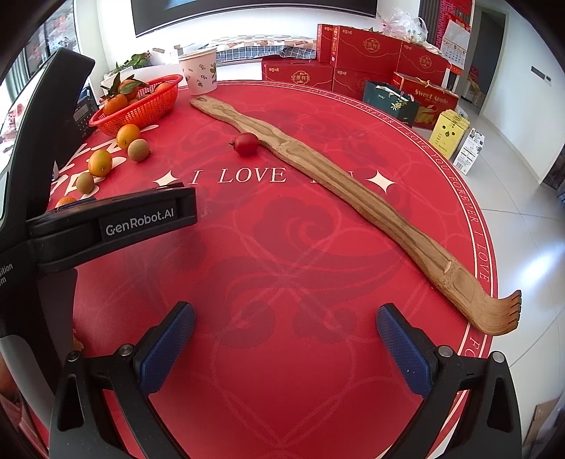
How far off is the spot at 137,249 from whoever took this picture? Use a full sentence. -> From where the picture was taken, the spot at 137,249 is about 13.2 centimeters away.
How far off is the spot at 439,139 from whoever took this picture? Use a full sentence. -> From where the picture was taken, the spot at 439,139 is about 87.2 centimeters away.
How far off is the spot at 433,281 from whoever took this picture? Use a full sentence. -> From where the picture was taken, the spot at 433,281 is about 11.3 centimeters away.
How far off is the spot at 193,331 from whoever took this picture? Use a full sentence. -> From where the picture was taken, the spot at 193,331 is about 10.5 centimeters away.
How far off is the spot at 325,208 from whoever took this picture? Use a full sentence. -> From where the picture was taken, the spot at 325,208 is about 15.1 centimeters away.
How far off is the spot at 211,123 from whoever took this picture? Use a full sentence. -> From where the picture was taken, the spot at 211,123 is about 22.7 centimeters away.
